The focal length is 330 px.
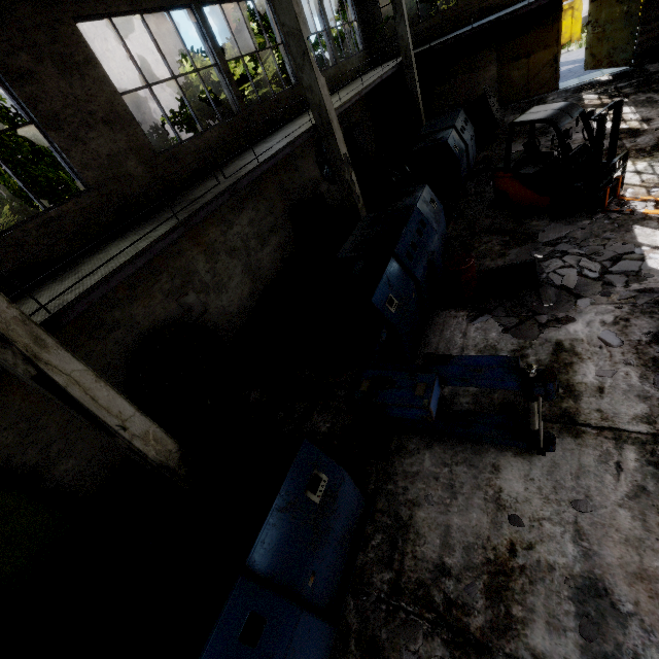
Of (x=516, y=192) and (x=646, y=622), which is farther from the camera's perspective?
(x=516, y=192)

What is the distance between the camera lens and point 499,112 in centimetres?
1443

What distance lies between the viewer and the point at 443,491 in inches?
189

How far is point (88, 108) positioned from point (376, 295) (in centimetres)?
702

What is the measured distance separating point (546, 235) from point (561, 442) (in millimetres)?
5844

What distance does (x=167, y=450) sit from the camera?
505 centimetres

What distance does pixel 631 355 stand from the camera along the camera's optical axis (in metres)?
5.29

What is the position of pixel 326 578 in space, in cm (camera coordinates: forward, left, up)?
(407, 3, -307)

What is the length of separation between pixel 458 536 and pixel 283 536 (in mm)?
2347

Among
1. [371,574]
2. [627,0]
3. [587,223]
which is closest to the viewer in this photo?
[371,574]

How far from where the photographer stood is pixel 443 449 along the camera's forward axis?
527 cm

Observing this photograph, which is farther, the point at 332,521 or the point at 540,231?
the point at 540,231

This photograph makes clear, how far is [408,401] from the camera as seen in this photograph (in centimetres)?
414

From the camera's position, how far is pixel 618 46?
15602 millimetres

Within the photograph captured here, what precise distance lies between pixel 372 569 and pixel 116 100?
10154mm

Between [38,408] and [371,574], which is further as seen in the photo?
[38,408]

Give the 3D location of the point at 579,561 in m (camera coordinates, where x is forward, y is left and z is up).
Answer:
(3.75, -2.84, -2.64)

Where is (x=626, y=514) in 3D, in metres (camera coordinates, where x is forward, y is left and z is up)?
(3.90, -3.52, -2.19)

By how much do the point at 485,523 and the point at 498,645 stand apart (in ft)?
3.88

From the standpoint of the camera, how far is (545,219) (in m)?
8.90

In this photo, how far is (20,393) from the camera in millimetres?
5859

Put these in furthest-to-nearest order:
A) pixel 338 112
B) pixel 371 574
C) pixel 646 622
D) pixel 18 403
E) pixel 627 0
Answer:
pixel 627 0
pixel 338 112
pixel 18 403
pixel 371 574
pixel 646 622

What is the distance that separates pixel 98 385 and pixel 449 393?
5456 millimetres
